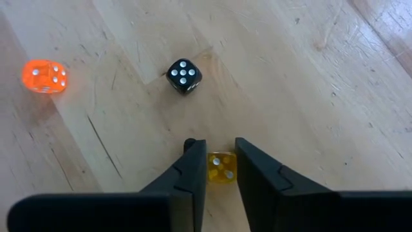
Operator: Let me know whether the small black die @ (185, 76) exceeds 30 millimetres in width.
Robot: No
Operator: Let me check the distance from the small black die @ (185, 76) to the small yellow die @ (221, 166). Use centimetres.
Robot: Roughly 4.8 centimetres.
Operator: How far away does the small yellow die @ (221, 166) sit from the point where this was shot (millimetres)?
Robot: Its depth is about 106 millimetres.
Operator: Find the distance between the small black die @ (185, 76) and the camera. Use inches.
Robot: Roughly 4.1 inches from the viewpoint.
